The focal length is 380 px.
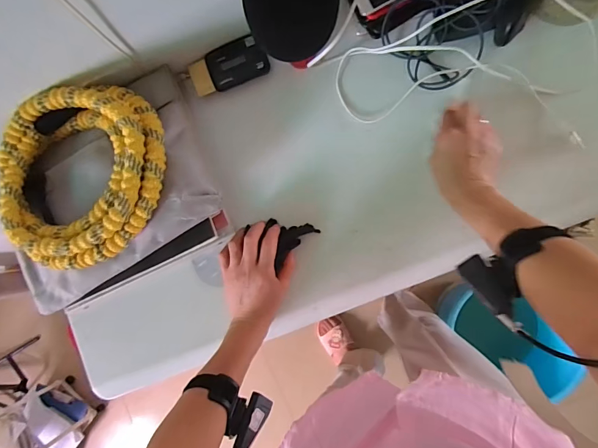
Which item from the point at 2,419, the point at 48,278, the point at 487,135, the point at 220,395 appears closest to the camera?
the point at 220,395

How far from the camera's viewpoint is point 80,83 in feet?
1.687

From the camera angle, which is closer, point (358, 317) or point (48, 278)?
point (48, 278)

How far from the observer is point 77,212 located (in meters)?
0.544

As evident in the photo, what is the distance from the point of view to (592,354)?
0.308 m

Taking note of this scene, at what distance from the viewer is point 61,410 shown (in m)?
1.338

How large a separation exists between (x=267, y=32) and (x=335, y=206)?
25.2cm

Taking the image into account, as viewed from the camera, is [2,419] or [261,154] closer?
[261,154]

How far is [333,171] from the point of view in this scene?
1.867ft

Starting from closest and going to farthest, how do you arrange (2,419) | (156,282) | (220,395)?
(220,395)
(156,282)
(2,419)

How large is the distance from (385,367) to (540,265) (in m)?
0.929

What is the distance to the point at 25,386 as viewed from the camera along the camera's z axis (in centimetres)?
136.1

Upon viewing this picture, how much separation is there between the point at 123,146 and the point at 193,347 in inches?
16.33

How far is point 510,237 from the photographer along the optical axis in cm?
40.7

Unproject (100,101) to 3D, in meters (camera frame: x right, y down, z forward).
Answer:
(-0.262, -0.162, 0.482)

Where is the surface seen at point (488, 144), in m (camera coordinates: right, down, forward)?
(0.238, -0.101, 0.488)

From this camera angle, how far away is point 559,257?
0.354 meters

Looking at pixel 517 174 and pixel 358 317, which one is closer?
pixel 517 174

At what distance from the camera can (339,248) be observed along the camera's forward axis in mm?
559

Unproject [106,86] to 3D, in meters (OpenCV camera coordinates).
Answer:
(-0.282, -0.200, 0.536)

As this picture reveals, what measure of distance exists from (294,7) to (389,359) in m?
1.113

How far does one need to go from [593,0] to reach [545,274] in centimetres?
37.7

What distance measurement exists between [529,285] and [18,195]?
0.648 m
